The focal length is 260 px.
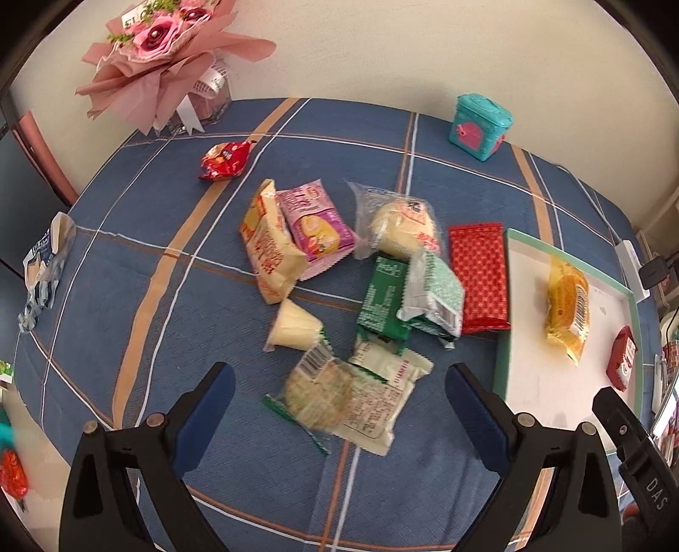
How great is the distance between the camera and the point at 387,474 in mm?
166

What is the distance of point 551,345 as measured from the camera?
20.3 cm

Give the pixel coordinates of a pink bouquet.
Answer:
[170,55]

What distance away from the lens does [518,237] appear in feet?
0.759

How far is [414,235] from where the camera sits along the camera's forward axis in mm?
207

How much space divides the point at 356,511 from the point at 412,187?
0.331 m

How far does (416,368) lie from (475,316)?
7.1 cm

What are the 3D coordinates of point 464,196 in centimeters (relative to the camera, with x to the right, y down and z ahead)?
(15.5, -11.7, 27.8)

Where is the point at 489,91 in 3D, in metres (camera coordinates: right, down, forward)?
(0.259, -0.344, 0.290)

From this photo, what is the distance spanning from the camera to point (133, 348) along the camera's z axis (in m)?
0.202

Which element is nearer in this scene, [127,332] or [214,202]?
[127,332]

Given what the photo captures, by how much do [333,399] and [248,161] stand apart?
1.009ft

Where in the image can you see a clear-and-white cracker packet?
(348,399)

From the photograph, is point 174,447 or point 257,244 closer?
point 174,447

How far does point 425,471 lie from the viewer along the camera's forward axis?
0.166m

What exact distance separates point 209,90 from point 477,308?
1.444ft

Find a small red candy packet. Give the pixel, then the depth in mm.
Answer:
(225,161), 261 mm

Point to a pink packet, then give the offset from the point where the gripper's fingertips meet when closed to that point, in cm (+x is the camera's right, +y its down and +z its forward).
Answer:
(316, 225), offset (-1.8, -9.2, 8.8)

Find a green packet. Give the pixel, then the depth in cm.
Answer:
(382, 297), 20.0 cm

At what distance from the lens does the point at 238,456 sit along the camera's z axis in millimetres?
170

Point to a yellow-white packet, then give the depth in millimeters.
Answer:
(270, 251), 195 millimeters

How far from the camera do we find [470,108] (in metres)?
0.263

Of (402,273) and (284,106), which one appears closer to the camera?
(402,273)
